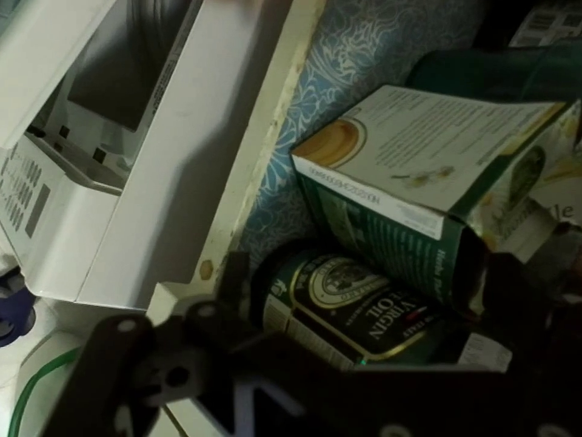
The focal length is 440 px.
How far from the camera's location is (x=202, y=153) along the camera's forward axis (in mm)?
321

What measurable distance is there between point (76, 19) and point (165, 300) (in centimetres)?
16.3

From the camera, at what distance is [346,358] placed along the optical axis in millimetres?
192

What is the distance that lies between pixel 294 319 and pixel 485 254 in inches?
3.68

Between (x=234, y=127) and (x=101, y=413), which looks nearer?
(x=101, y=413)

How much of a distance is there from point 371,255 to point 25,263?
239 mm

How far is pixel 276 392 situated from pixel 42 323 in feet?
1.86

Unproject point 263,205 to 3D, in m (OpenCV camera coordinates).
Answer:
(-0.015, -0.007, 0.244)

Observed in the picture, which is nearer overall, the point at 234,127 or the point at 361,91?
the point at 361,91

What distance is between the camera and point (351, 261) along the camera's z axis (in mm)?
238

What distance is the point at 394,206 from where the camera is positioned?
188mm

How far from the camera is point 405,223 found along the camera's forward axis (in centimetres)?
18.7

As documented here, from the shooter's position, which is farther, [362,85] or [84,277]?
[84,277]

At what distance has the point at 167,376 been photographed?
11.3cm

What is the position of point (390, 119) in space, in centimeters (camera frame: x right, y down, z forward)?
(5.2, -5.2, 23.4)

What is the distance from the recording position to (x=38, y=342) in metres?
0.55

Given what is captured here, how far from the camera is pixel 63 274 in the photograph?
11.28 inches

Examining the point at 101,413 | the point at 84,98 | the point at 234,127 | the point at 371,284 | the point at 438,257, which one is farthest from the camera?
the point at 84,98

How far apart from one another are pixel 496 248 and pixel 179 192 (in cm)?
21.5

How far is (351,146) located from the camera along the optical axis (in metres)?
0.23

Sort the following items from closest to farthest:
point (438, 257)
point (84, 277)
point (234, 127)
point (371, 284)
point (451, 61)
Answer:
point (438, 257), point (371, 284), point (451, 61), point (84, 277), point (234, 127)

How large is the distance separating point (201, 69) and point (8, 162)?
235 millimetres

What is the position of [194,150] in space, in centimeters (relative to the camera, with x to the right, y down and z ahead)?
(-6.9, -4.8, 31.6)
